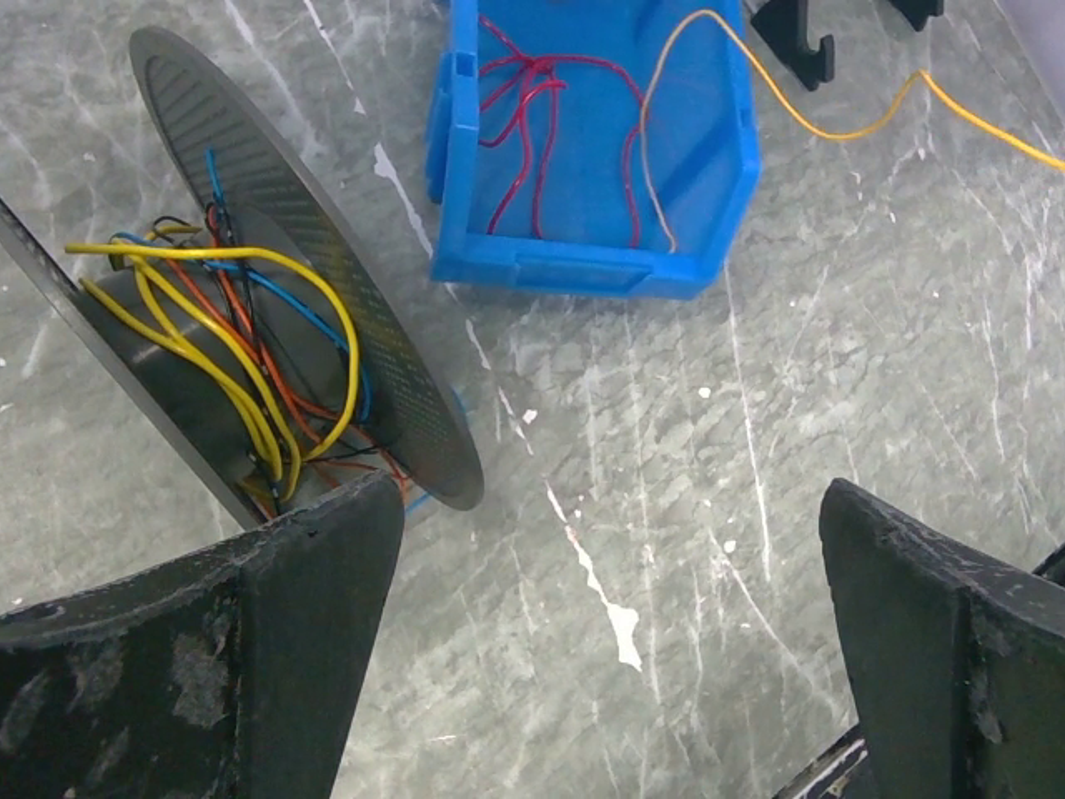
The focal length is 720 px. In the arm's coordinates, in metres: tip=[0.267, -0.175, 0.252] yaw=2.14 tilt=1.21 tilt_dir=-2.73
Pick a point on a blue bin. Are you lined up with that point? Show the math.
Blue bin: pixel (578, 262)
Going straight down, the gripper lands at: (443, 564)
Error right in the picture ~ 0.047 m
Error up in the picture ~ 0.151 m
Picture right, in the arm's axes = (cos(yaw), sin(yaw)) = (cos(2.14), sin(2.14)) = (-0.539, 0.842)
Picture up, in the arm's axes = (-sin(yaw), cos(yaw)) = (-0.842, -0.539)
Move = error right * picture right + error up * picture up = 0.047 * (-0.539, 0.842) + 0.151 * (-0.842, -0.539) = (-0.152, -0.042) m
Goal = tip + move = (0.267, -0.175) + (-0.152, -0.042) = (0.115, -0.217) m
Distance to move = sqrt((-0.152)**2 + (-0.042)**2) = 0.158 m
Lined up (within 0.02 m)? 0.158 >= 0.02, so no
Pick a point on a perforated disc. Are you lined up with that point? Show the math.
Perforated disc: pixel (205, 115)
Going straight down, the gripper lands at: (443, 564)
Error right in the picture ~ -0.107 m
Error up in the picture ~ 0.124 m
Picture right, in the arm's axes = (cos(yaw), sin(yaw)) = (cos(2.14), sin(2.14)) = (-0.539, 0.842)
Picture up, in the arm's axes = (-sin(yaw), cos(yaw)) = (-0.842, -0.539)
Move = error right * picture right + error up * picture up = -0.107 * (-0.539, 0.842) + 0.124 * (-0.842, -0.539) = (-0.047, -0.157) m
Goal = tip + move = (0.267, -0.175) + (-0.047, -0.157) = (0.220, -0.332) m
Distance to move = sqrt((-0.047)**2 + (-0.157)**2) = 0.164 m
Lined up (within 0.02 m)? 0.164 >= 0.02, so no
